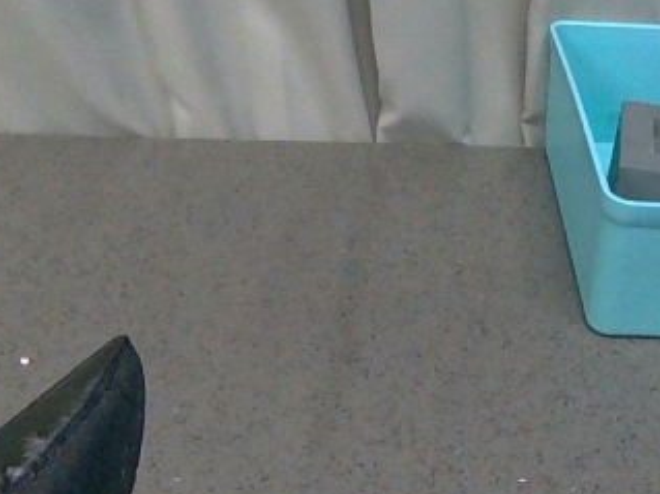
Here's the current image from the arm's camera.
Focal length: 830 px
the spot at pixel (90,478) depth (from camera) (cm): 8.7
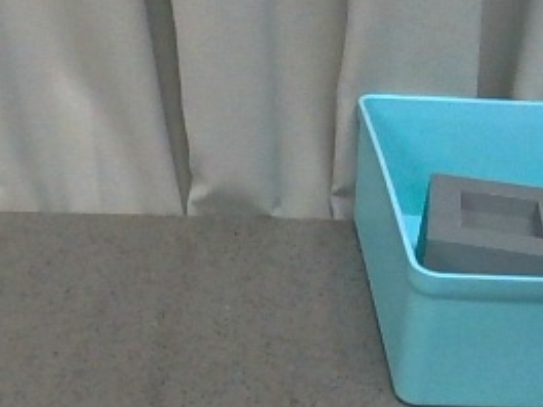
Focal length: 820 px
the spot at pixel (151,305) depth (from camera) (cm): 55.9
